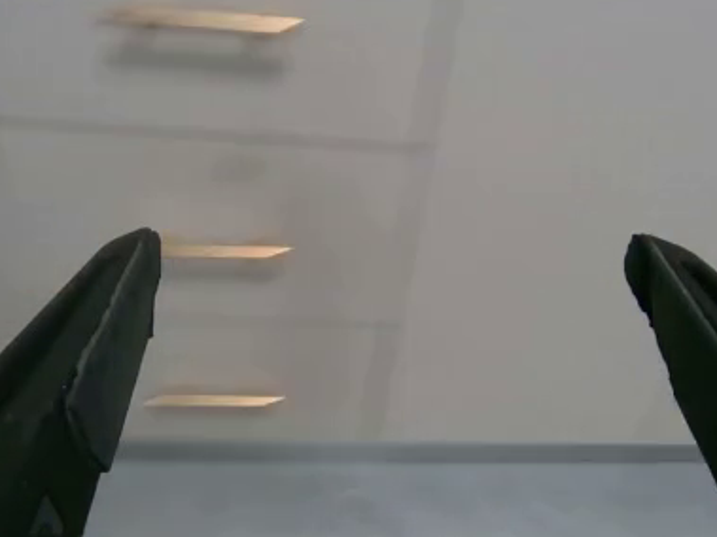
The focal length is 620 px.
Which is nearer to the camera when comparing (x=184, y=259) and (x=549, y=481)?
(x=184, y=259)

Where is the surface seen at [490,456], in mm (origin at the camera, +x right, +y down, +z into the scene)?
(213, 304, 1004)

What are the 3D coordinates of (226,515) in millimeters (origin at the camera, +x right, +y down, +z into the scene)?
(-193, 359, 901)

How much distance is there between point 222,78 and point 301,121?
8.6 centimetres

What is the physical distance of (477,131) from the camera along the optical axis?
639 millimetres

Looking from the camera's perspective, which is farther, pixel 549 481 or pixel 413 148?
pixel 549 481

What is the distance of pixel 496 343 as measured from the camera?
2.722 feet

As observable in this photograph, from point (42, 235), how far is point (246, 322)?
25.0 centimetres

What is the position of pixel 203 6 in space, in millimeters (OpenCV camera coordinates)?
(-137, -231, 541)

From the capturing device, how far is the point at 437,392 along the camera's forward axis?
88.4 cm

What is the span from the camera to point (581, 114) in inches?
25.03

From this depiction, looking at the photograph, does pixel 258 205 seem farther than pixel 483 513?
No

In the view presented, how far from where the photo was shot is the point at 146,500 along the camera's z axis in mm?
909

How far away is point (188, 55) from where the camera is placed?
0.566 metres

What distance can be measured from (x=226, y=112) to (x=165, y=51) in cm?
7.7

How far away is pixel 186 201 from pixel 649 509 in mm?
833

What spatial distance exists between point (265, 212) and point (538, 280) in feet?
1.133

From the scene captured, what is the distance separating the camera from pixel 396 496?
94.2 cm

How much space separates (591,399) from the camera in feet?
3.060

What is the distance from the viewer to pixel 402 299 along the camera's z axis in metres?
0.767

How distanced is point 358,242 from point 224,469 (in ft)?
1.546
